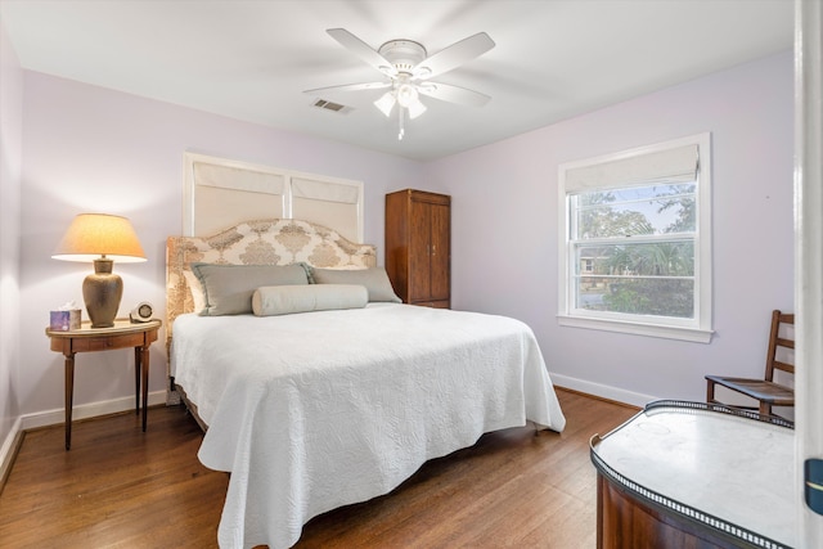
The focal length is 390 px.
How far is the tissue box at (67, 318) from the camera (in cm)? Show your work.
Edge pixels: (49, 322), (81, 319)
Actual size ≈ 20.2 cm
Size in pixels = √((81 - 49)² + (322 - 319)²) = 32 px
Depth = focal length × actual size / size in pixels = 390 × 20.2 / 32 = 246.2 cm
